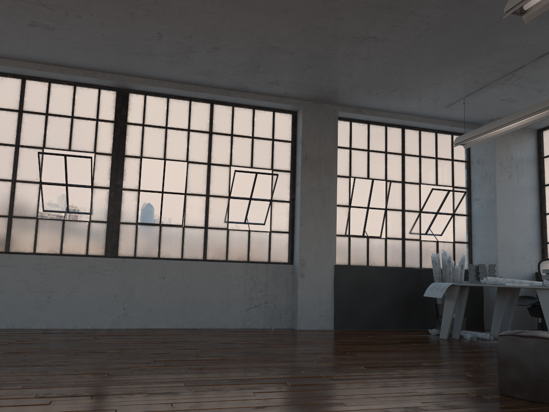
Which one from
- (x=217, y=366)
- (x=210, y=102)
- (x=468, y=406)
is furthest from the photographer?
(x=210, y=102)

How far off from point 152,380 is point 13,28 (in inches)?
163

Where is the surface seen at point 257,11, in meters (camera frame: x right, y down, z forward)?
(-0.16, -2.02, 4.62)

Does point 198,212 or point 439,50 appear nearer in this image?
point 439,50

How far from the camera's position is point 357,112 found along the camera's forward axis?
7124 mm

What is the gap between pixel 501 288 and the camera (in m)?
6.11

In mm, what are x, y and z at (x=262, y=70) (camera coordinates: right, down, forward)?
(-144, -1858, 5921)

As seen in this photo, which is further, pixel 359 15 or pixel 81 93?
pixel 81 93

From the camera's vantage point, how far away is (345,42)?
517 centimetres

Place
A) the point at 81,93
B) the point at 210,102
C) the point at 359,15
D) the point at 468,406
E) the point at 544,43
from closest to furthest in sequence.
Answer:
the point at 468,406 → the point at 359,15 → the point at 544,43 → the point at 81,93 → the point at 210,102

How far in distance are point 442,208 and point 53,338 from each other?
228 inches

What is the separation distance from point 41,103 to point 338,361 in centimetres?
491

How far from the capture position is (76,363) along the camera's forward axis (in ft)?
12.0

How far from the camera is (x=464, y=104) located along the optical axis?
688 centimetres

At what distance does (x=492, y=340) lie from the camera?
5.98 meters

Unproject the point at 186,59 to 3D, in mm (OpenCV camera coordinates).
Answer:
(-1058, -1911, 5701)

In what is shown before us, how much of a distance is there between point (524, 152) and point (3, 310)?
7.71 m

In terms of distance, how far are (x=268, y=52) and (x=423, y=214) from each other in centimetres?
375

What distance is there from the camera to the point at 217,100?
6.73 metres

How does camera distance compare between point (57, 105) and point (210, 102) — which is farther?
point (210, 102)

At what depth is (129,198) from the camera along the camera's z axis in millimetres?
6312

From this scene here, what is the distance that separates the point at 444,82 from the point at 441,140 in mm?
1811

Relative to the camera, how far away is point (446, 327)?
19.4 feet
